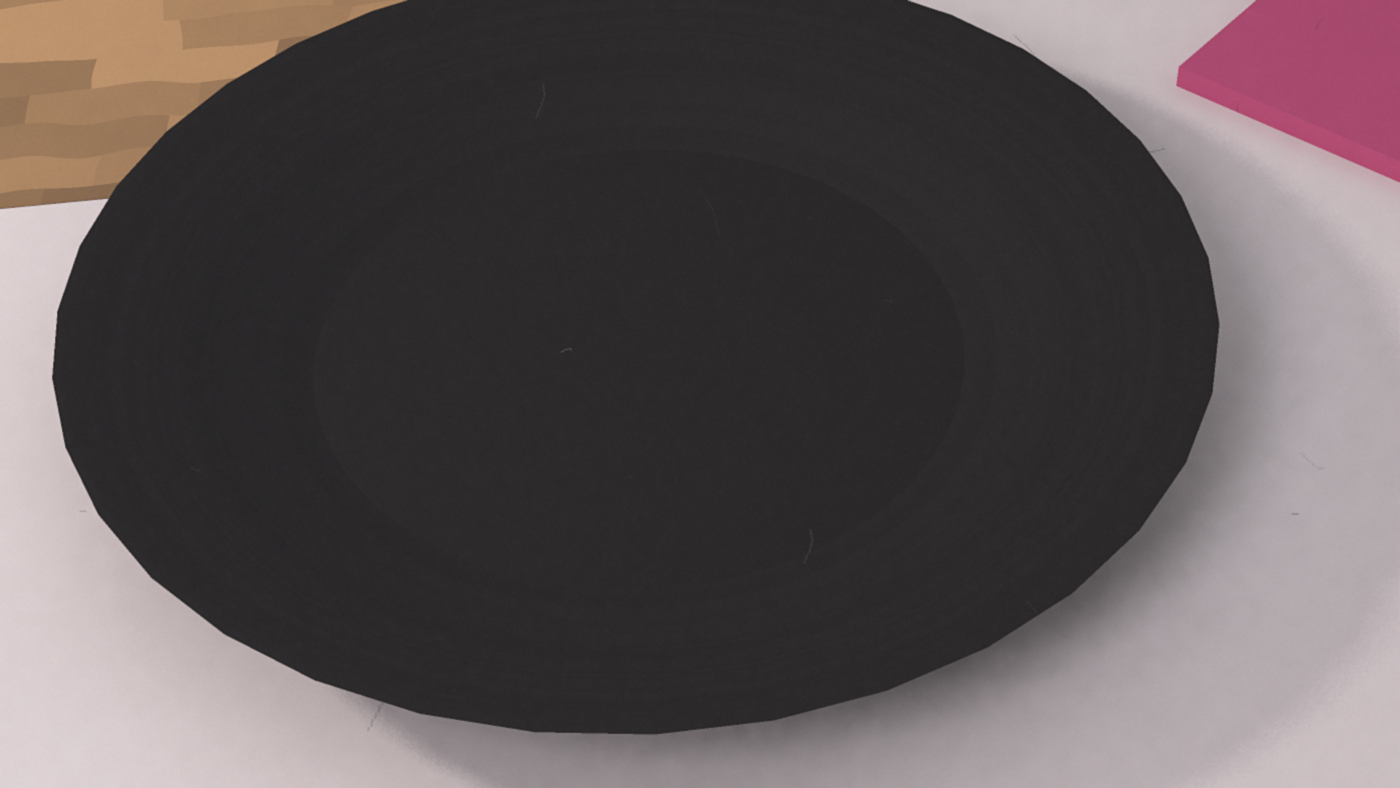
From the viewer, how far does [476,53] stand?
671 millimetres

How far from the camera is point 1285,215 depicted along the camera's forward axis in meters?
0.642

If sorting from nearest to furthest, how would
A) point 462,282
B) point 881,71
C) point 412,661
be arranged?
point 412,661 < point 462,282 < point 881,71

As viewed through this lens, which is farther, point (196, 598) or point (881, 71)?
point (881, 71)

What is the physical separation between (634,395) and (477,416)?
37 mm

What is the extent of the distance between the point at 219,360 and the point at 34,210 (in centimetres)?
9.3

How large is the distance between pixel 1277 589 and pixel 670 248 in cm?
17.5

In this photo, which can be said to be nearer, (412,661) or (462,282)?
(412,661)

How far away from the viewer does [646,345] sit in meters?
0.604

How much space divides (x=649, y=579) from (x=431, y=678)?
0.203 ft

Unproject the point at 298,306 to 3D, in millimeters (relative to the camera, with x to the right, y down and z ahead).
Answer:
(-98, -21, 614)

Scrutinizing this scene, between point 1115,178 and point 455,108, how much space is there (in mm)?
174

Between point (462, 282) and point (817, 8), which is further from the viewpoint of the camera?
point (817, 8)

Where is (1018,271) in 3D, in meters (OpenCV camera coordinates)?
(0.078, -0.030, 0.613)

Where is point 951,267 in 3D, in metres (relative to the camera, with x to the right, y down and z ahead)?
(0.062, -0.031, 0.621)

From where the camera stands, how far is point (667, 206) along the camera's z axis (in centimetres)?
64.2

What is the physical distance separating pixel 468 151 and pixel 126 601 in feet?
0.538

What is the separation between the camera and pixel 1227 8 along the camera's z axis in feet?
2.326

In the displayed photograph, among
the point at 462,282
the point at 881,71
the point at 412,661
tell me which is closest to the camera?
the point at 412,661

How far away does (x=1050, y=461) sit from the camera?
56.0 centimetres

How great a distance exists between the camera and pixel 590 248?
0.631 metres

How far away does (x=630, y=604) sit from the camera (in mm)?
541

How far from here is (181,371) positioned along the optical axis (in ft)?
1.922
